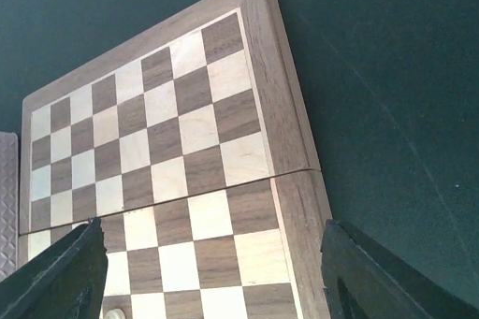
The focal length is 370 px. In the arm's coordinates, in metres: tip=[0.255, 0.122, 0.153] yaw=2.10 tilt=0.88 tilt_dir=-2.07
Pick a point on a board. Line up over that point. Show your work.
Board: at (186, 118)
Spot straight below the gripper: (346, 226)
Offset right in the image ≈ -0.097 m
Offset up in the image ≈ 0.074 m
Image right, in the arm's axes = (cos(yaw), sin(yaw)) = (cos(2.10), sin(2.10)) = (-0.505, 0.863)
Image up, in the arm's axes = (-sin(yaw), cos(yaw)) = (-0.863, -0.505)
Move = offset right × image right + offset up × image up = -0.097 × (-0.505, 0.863) + 0.074 × (-0.863, -0.505) = (-0.015, -0.121) m
New position = tip + move = (0.255, 0.122) + (-0.015, -0.121) = (0.240, 0.001) m
Length of the move = √((-0.015)² + (-0.121)²) = 0.122 m
Lined up before moving (within 0.02 m)? 0.122 ≥ 0.02, so no
